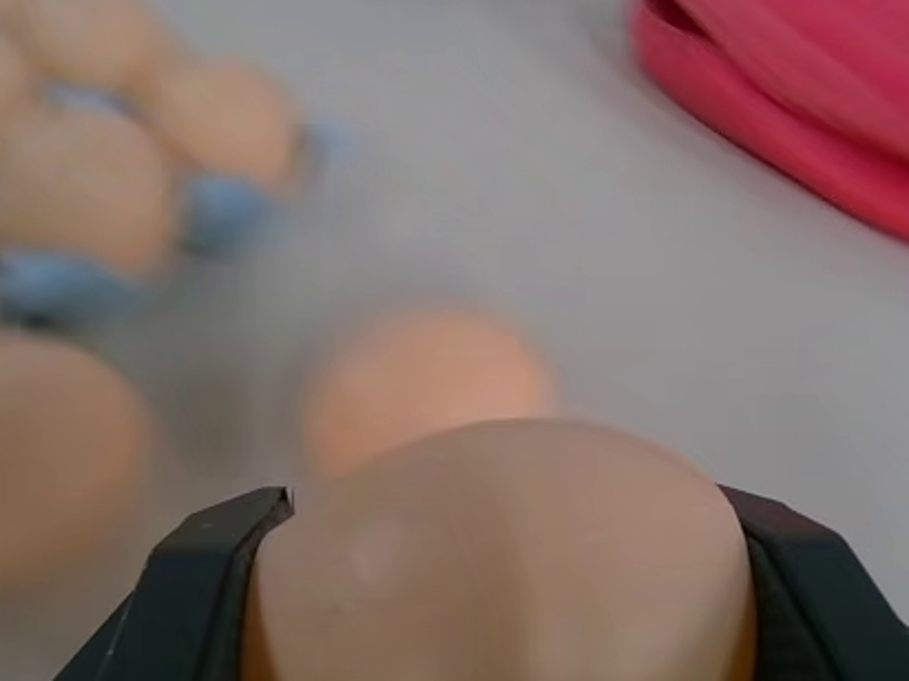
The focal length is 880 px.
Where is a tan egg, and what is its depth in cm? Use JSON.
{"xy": [500, 631], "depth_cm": 6.7}
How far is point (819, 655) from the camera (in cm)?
6.5
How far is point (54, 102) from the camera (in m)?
0.22
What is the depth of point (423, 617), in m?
0.07
